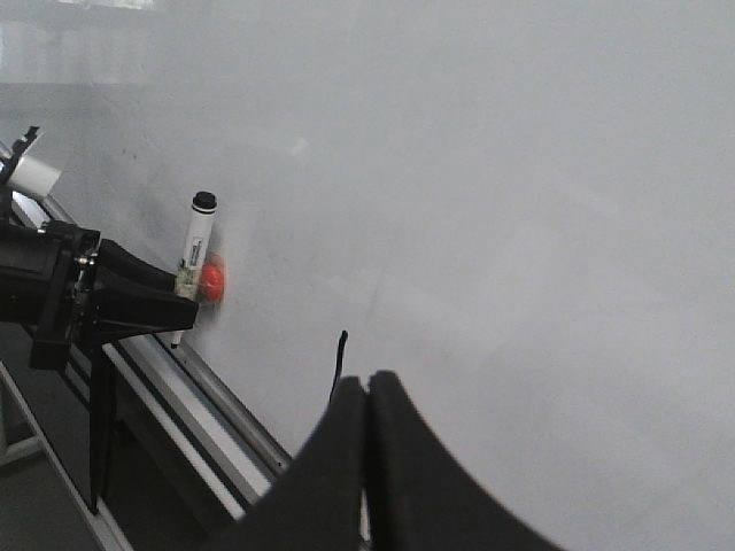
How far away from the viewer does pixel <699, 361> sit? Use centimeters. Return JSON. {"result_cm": 19.1}
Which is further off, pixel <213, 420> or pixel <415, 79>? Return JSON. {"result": "pixel <213, 420>"}
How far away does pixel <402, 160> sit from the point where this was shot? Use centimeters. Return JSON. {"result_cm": 26.3}
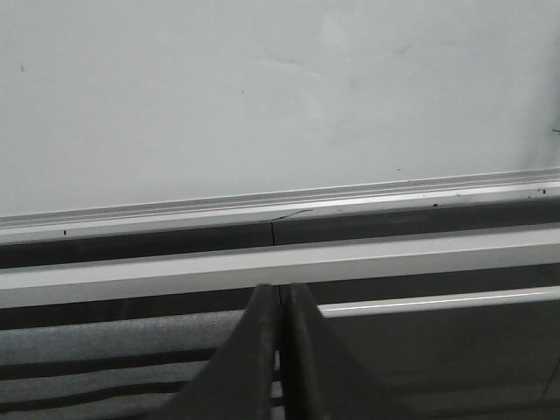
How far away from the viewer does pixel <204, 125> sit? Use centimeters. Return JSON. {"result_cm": 21.5}
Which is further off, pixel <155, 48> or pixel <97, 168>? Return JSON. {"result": "pixel <97, 168>"}
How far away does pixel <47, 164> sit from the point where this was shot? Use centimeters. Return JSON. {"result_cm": 22.2}
